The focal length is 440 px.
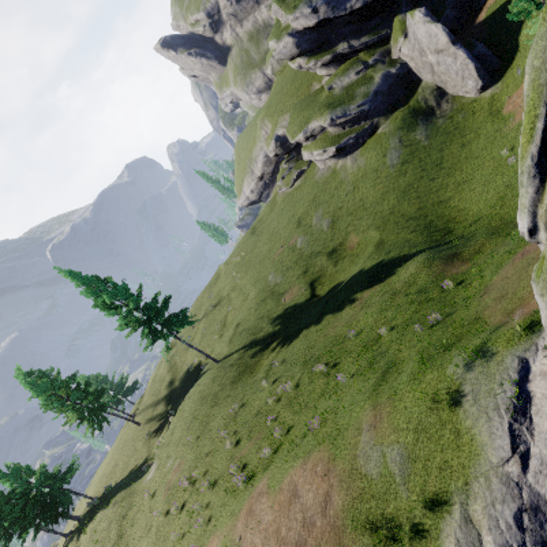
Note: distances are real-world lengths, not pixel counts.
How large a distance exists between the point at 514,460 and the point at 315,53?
44.3 meters

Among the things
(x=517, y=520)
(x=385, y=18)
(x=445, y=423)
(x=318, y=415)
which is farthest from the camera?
(x=385, y=18)

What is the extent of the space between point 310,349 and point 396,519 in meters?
16.3

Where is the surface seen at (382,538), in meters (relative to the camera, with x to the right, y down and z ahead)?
(3.83, 8.95, 15.47)

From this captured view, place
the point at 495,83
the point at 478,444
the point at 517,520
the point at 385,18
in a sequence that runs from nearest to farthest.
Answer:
1. the point at 517,520
2. the point at 478,444
3. the point at 495,83
4. the point at 385,18

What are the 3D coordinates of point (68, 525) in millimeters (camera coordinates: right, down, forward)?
(-23535, 29451, 59298)

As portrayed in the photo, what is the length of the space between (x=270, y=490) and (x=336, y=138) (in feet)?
111

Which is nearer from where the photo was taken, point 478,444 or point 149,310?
point 478,444

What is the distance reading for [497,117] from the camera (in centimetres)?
3195

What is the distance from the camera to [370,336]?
2603 cm

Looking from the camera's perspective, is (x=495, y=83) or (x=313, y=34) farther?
(x=313, y=34)

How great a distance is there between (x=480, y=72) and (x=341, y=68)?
15.7 metres

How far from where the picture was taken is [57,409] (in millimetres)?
50787

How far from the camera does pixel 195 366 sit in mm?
50099

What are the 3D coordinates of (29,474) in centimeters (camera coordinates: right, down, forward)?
(-2180, 1798, 4585)

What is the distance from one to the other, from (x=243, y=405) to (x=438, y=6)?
40.5 m

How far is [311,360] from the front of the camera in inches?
1164

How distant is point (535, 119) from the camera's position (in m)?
8.51

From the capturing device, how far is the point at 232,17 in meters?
68.6

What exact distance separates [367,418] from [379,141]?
99.6 ft

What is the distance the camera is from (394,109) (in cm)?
4146

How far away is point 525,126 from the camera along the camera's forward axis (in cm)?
875

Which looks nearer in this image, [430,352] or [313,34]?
[430,352]
